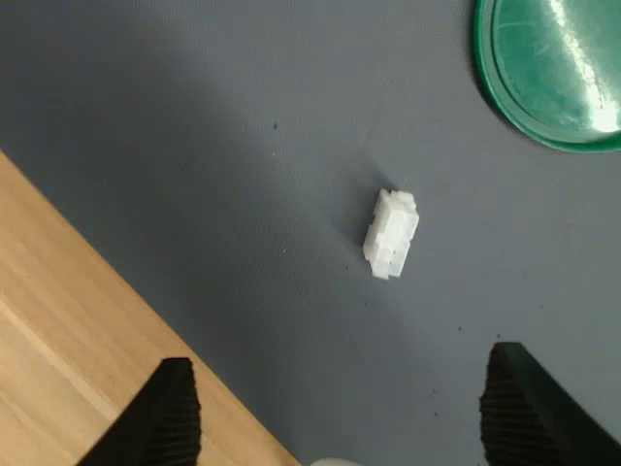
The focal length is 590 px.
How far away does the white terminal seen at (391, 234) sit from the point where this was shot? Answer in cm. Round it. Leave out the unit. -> 20
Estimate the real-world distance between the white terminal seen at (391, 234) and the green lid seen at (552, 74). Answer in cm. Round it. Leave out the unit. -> 7
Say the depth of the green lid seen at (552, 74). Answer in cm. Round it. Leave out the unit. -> 20
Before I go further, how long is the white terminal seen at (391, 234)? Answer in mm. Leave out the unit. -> 30
